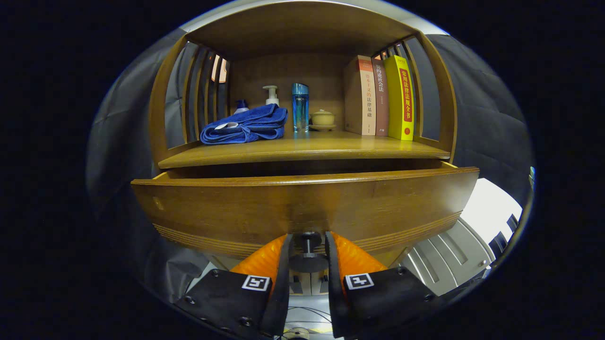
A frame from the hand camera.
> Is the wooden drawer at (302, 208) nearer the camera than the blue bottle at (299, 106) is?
yes
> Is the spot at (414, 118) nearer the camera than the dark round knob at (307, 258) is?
no
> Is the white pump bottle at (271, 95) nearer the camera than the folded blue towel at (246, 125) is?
no
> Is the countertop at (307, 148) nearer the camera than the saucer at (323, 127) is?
yes
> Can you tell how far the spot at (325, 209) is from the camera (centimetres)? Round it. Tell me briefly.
The camera is separated from the spot at (325, 209) by 13 cm.
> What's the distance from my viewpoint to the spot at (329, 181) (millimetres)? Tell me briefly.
From where the picture was taken, the spot at (329, 181) is about 124 mm away.
